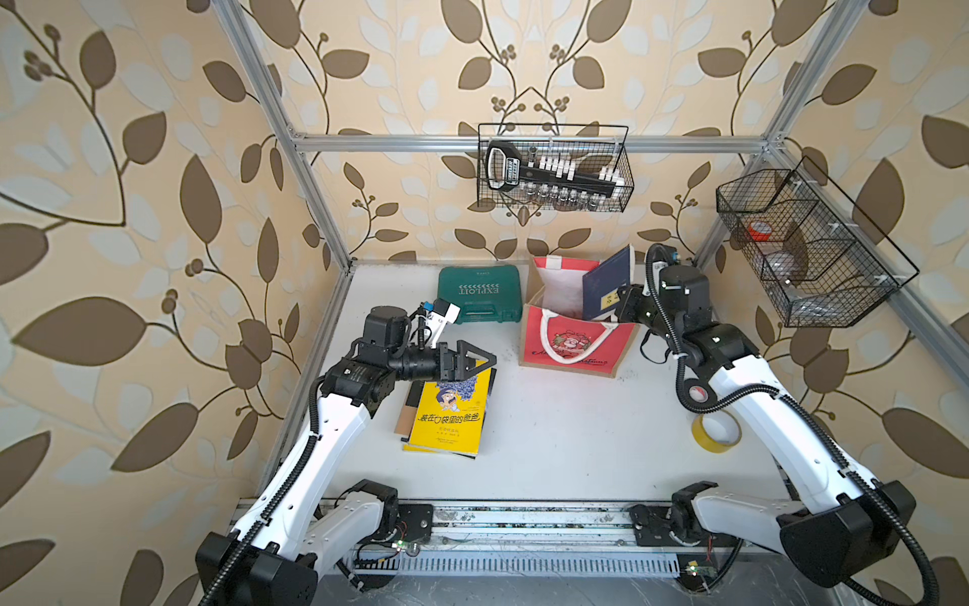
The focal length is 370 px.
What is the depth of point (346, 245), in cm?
122.0
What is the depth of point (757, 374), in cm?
48.4
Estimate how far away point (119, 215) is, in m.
0.539
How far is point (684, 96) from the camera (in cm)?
85.5
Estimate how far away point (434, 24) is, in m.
0.763
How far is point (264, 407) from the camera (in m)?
0.862
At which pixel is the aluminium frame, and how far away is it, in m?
(302, 143), 0.924 m
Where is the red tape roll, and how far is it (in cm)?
(758, 230), 81.6 cm
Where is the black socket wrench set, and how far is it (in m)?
(551, 177), 0.844 m
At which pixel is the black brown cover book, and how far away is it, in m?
(403, 425), 0.792 m
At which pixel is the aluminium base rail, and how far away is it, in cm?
(494, 538), 73.7 cm
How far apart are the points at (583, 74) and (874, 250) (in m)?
0.654
